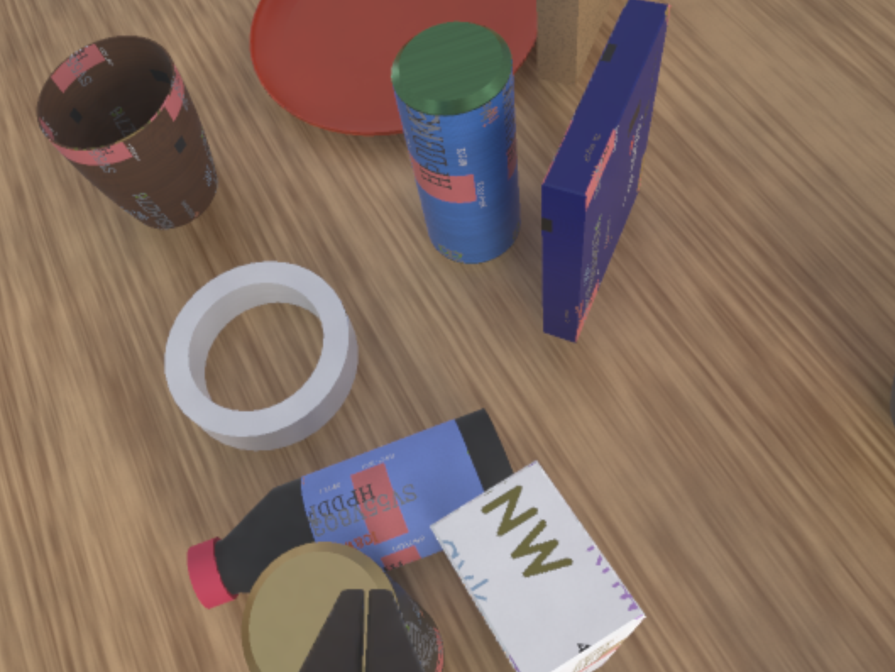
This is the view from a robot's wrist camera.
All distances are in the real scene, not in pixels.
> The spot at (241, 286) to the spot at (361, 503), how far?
0.156 m
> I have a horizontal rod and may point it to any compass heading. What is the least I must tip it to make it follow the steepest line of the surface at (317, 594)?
0 degrees
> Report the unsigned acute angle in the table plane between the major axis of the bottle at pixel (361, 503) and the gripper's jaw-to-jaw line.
18 degrees
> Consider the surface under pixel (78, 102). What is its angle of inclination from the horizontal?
86 degrees
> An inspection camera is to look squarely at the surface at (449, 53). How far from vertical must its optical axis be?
0 degrees
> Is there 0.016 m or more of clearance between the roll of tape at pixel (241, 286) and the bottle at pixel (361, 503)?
yes
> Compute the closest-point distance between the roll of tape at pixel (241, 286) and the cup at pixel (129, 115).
0.060 m
